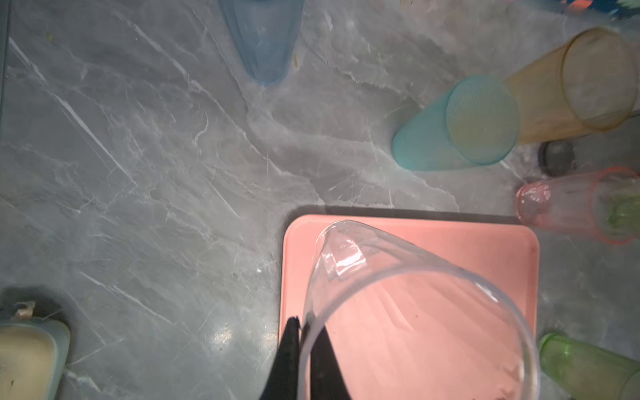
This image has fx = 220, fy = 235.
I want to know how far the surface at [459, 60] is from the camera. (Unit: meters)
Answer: The surface at [459, 60] sits about 0.33 meters away.
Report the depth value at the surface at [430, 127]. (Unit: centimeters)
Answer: Roughly 22 centimeters.
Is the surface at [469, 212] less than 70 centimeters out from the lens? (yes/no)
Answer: Yes
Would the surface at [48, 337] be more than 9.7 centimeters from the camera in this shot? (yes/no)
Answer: Yes
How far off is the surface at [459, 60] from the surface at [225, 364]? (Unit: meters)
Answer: Roughly 0.51 meters in a straight line.
